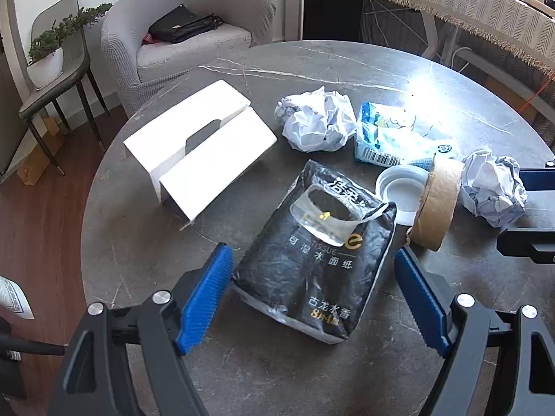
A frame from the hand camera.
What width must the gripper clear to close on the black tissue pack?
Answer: roughly 55 mm
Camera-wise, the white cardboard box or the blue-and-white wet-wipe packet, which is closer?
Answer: the white cardboard box
